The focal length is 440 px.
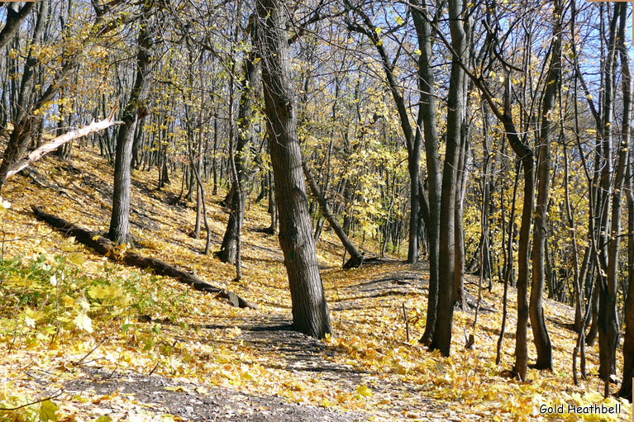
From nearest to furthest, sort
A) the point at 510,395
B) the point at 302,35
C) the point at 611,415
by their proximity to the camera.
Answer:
the point at 611,415, the point at 510,395, the point at 302,35

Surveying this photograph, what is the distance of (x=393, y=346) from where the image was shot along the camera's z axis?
708 cm

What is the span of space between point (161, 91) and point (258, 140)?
311 inches

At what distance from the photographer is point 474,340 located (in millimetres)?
8392

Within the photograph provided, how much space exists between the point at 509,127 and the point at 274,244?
15.9 m

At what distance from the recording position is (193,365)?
13.8 ft

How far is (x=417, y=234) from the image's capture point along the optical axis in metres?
18.3

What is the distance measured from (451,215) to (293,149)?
2.67m

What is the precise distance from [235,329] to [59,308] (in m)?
3.05

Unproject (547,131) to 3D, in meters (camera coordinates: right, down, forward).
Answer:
(3.22, -1.11, 6.22)

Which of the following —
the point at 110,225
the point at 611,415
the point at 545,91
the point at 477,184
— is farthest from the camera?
the point at 477,184

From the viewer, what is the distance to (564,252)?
21.0 m

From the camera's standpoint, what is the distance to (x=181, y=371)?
3922mm

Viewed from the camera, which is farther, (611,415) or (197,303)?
(197,303)

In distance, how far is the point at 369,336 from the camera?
24.7 feet

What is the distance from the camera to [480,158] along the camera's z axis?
59.5 feet

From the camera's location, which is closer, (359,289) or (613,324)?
(613,324)

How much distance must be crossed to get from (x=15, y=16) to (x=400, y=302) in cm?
873

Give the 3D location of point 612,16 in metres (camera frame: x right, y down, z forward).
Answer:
(4.46, -2.93, 6.75)

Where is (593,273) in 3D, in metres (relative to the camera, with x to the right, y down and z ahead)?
(5.26, 1.19, 8.47)

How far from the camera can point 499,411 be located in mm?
3831

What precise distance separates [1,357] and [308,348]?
366cm

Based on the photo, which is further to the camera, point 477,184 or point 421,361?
point 477,184
